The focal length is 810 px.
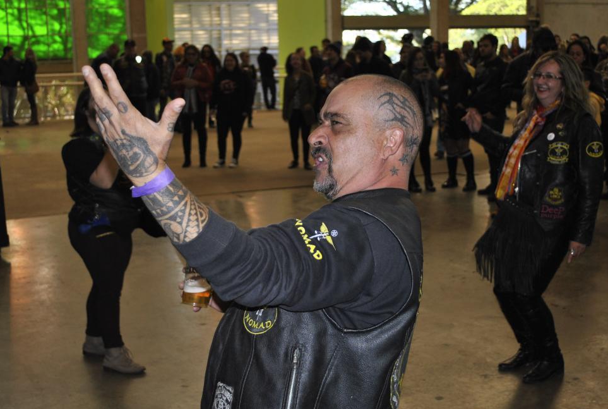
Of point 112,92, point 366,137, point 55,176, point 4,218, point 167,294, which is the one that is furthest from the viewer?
point 55,176

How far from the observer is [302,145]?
481 inches

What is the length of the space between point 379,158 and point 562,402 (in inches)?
109

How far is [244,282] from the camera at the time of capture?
1512mm

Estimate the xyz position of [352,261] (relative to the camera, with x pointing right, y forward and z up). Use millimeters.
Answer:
(101, 1675, -118)

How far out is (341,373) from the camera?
183 cm

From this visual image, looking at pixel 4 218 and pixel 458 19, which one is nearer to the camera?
pixel 4 218

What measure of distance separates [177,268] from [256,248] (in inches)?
210

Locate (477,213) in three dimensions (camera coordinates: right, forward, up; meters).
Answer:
(1.84, 8.56, -0.10)

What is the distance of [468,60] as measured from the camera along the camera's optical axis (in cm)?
1745

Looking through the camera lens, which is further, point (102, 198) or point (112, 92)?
point (102, 198)

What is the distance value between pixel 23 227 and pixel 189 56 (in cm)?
461

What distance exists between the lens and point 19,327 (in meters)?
5.42

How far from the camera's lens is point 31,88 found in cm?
1870

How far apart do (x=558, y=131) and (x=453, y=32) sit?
2245 centimetres

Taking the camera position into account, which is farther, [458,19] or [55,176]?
[458,19]

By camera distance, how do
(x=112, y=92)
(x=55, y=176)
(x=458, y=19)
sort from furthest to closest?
(x=458, y=19) → (x=55, y=176) → (x=112, y=92)

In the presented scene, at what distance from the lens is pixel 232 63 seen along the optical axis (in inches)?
451

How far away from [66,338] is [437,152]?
8.47 meters

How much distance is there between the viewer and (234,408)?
1893 mm

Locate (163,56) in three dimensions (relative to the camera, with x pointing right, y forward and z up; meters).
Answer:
(-2.91, 16.77, 3.06)

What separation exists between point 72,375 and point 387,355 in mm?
3212

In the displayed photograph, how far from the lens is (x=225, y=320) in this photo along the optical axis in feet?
6.68
